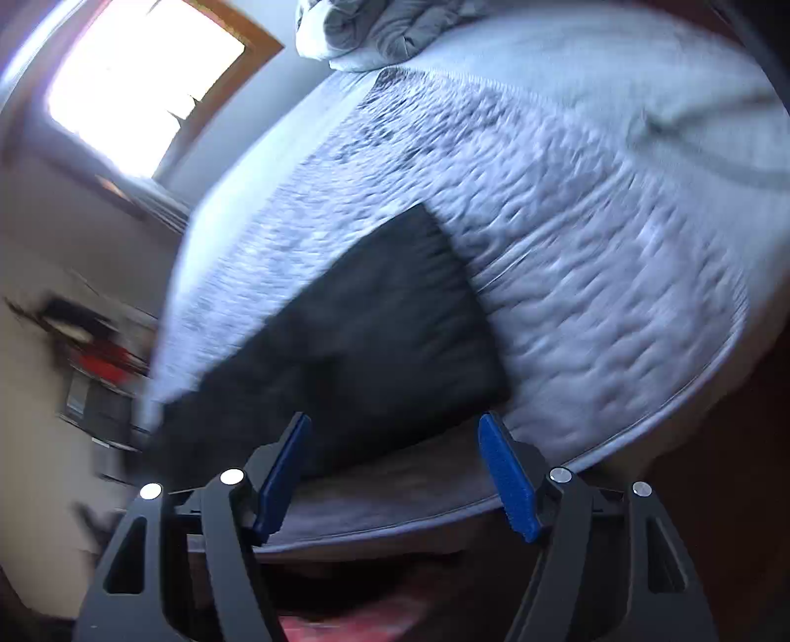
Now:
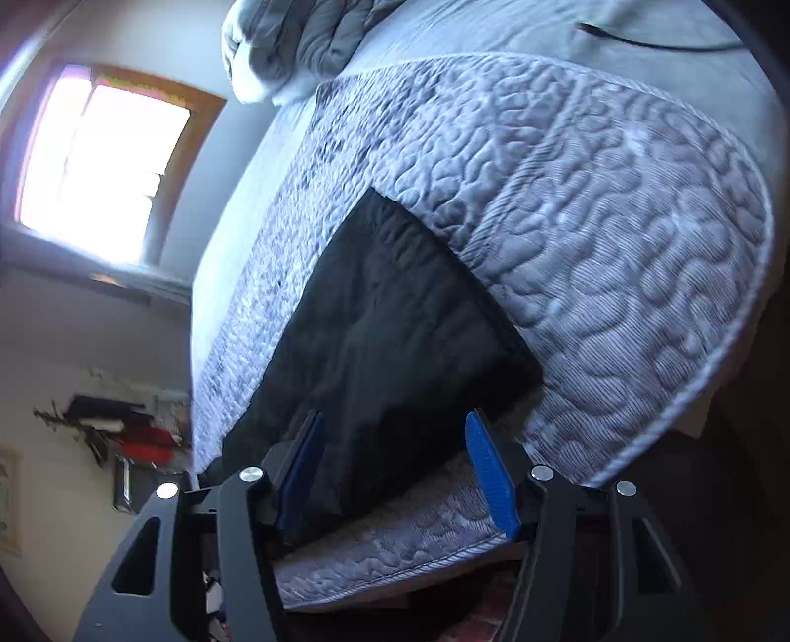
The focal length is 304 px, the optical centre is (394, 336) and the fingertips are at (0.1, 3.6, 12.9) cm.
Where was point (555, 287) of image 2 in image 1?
[544, 329]
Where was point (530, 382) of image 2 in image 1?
[501, 398]
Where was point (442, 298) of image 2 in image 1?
[458, 327]
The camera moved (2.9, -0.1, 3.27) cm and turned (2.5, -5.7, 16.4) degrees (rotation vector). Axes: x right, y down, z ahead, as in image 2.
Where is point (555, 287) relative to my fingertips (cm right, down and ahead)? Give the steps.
Match in image 1: (544, 329)
Lens distortion: significant, but it mostly cancels in the depth
With the camera's turn undone = (544, 329) rotated by (-2.5, 5.7, -16.4) degrees = (576, 293)
Shift in x = 576 - 555 = 21 px
Pixels from centre = 576 - 394 = 182 px
Depth = (focal length · move right - pixels from centre · move ahead) / shift = (304 · 2.9 - 182 · 3.27) / 21 = (881.6 - 595.14) / 21 = 286.46 / 21 = 13.6 cm
Right of the camera ≈ 8.0 cm
Down from the camera ≈ -2.5 cm
From the fingertips = (right, down, depth) - fingertips = (8.0, -2.5, 13.6) - (0.1, 3.6, 12.9) = (7.9, -6.1, 0.7) cm
Between the fingers? no
